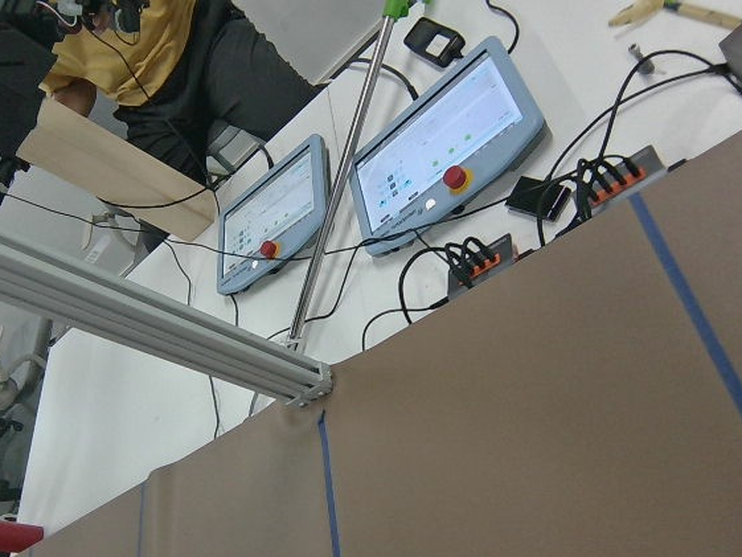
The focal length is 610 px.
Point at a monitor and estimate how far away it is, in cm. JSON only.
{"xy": [479, 122], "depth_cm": 81.6}
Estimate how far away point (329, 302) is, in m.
0.954
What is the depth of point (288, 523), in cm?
69.8
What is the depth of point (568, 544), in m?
0.472
